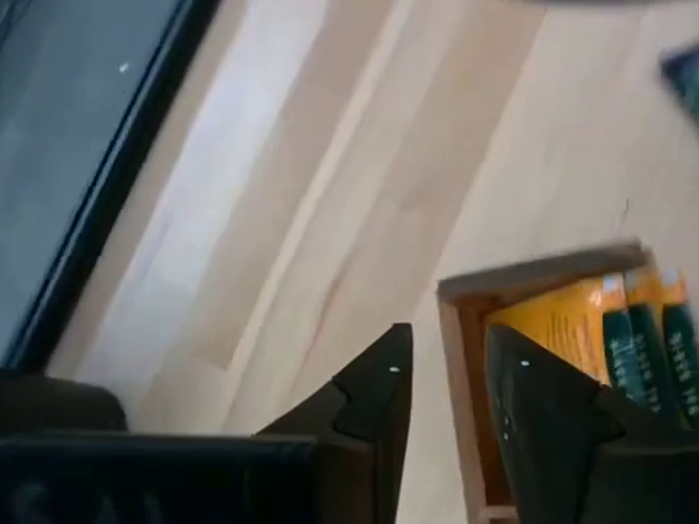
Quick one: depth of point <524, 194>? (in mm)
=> The camera is 223 millimeters from point <524, 194>.
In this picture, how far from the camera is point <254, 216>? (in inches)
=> That's 11.7 inches.
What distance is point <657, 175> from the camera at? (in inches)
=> Close to 7.8 inches.
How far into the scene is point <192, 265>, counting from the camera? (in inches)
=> Its depth is about 12.2 inches.
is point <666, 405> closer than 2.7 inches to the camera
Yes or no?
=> no
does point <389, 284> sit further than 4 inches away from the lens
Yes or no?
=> yes
